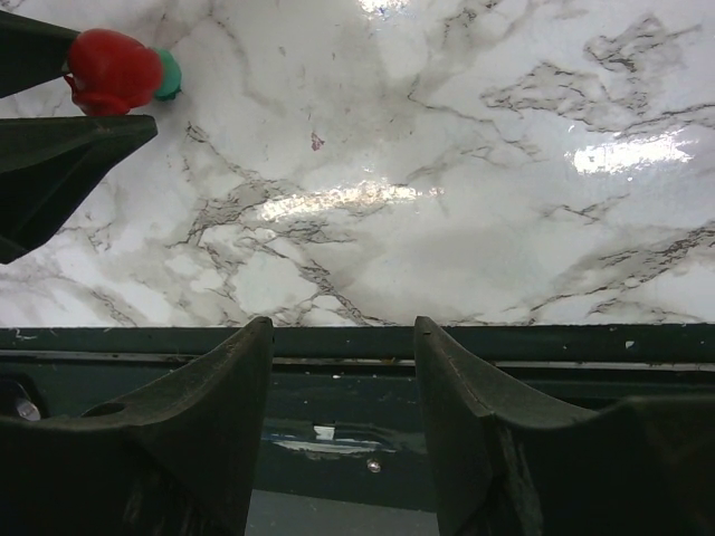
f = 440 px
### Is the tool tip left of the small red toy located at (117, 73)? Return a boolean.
False

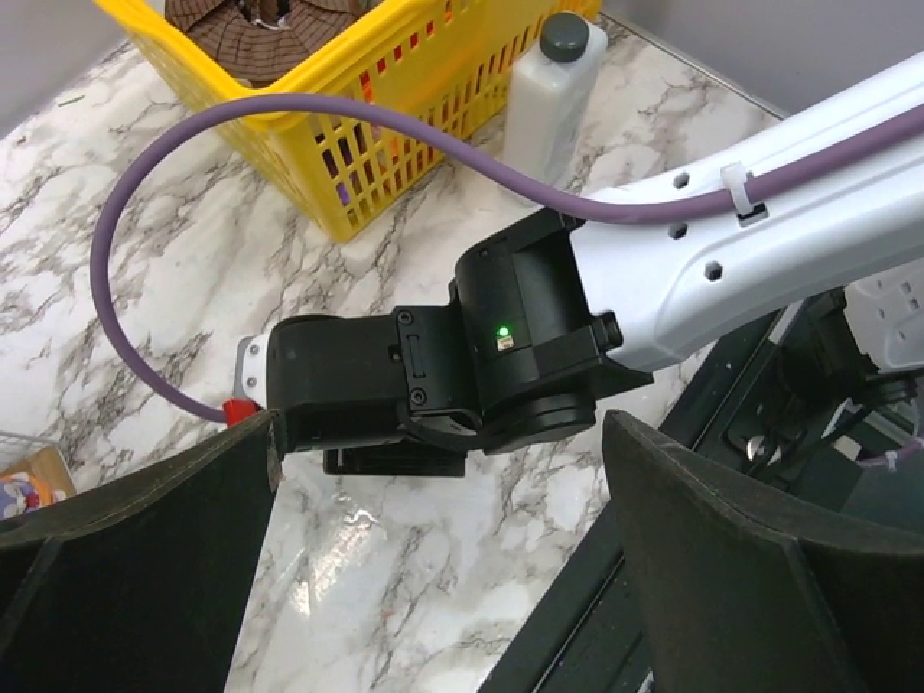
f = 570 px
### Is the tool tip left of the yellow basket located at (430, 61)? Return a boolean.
False

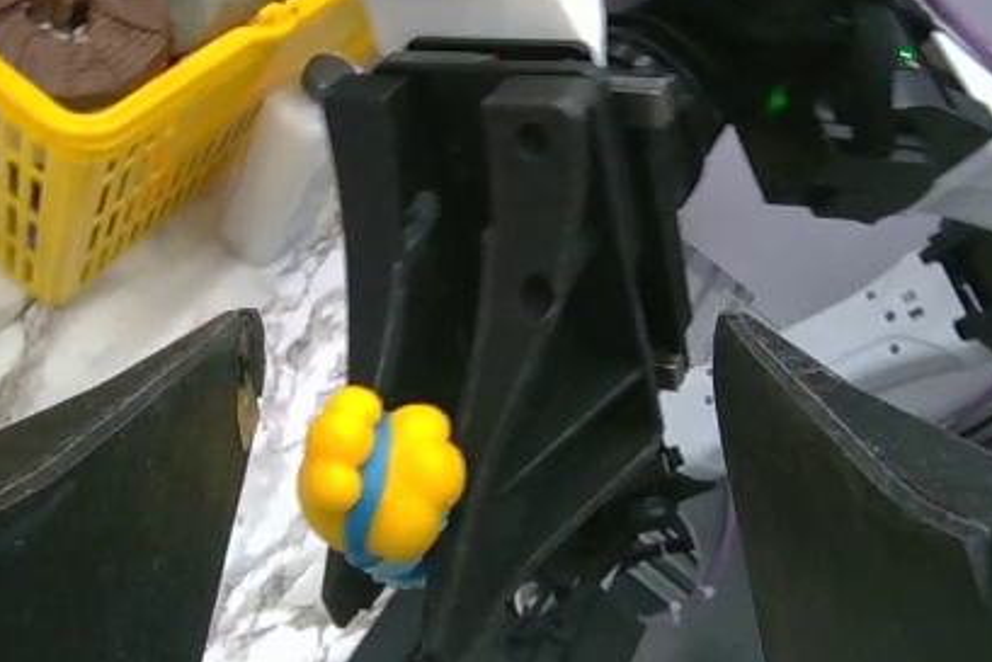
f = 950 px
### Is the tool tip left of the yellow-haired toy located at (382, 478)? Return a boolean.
False

